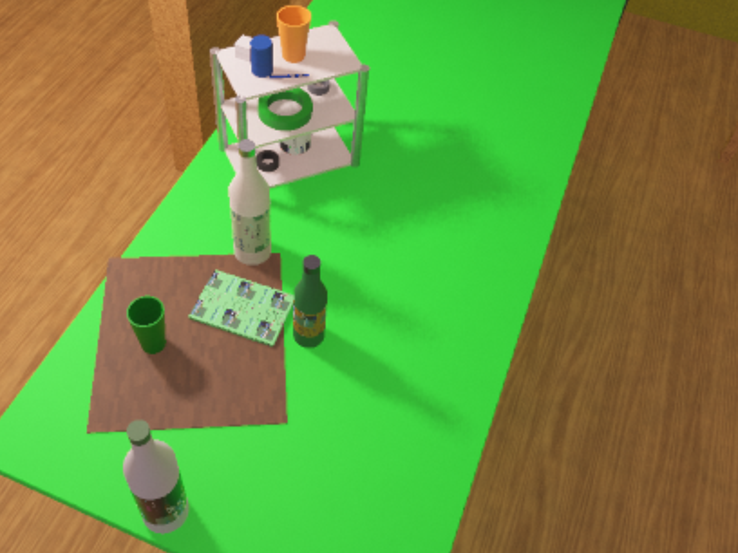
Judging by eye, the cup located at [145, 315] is 143 cm from the camera.
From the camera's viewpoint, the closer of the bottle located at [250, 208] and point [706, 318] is the bottle located at [250, 208].
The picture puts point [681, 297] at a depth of 253 cm.
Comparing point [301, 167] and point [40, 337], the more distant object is point [40, 337].
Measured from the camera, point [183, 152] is 258 cm away.
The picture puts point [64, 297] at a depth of 234 cm.
